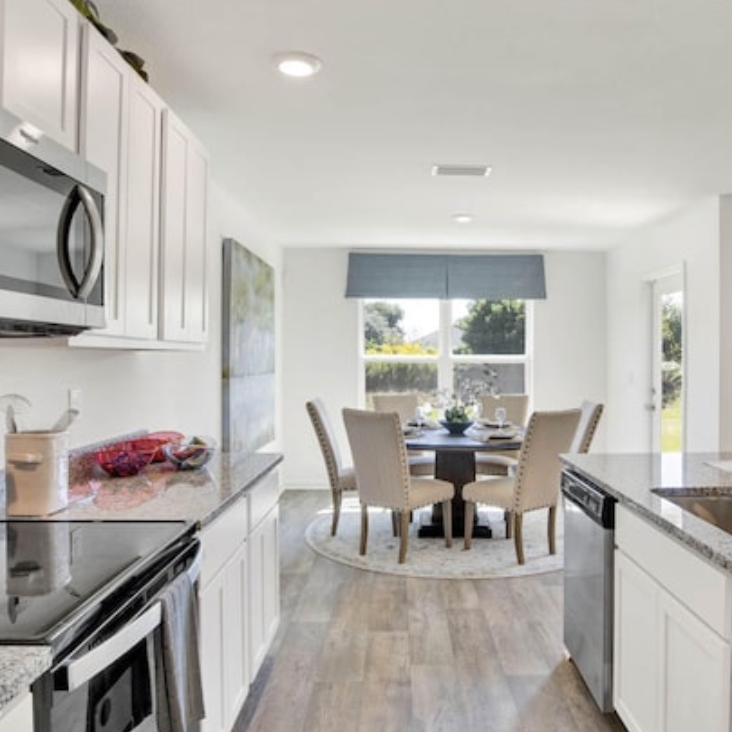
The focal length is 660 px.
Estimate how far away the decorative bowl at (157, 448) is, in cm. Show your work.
Opposite edges: (130, 441), (183, 441)
True size ≈ 20.7 cm
Size in the image = 183 - 130 = 53 px
Depth = focal length * true size / size in the image = 660 * 20.7 / 53 = 257.8 cm
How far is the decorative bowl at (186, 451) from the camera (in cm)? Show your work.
Opposite edges: (167, 462), (214, 447)
True size ≈ 18.7 cm
Size in the image = sqrt((214 - 167)^2 + (462 - 447)^2) = 49 px
Depth = focal length * true size / size in the image = 660 * 18.7 / 49 = 251.9 cm
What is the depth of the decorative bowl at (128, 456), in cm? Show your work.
Opposite edges: (96, 465), (154, 451)
True size ≈ 21.5 cm
Size in the image = sqrt((154 - 96)^2 + (465 - 451)^2) = 60 px
Depth = focal length * true size / size in the image = 660 * 21.5 / 60 = 236.5 cm
